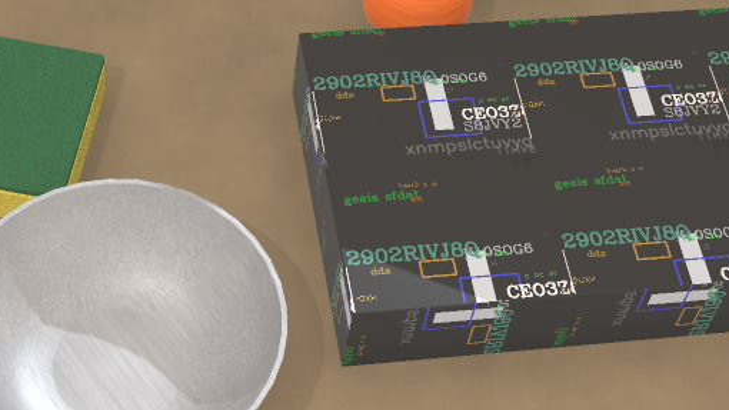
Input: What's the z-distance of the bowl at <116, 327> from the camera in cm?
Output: 92 cm
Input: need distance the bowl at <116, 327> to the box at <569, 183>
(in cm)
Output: 27 cm
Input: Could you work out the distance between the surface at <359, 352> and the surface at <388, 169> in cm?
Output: 10 cm
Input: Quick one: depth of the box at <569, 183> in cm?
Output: 95 cm
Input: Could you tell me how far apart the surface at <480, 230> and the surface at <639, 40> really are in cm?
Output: 18 cm
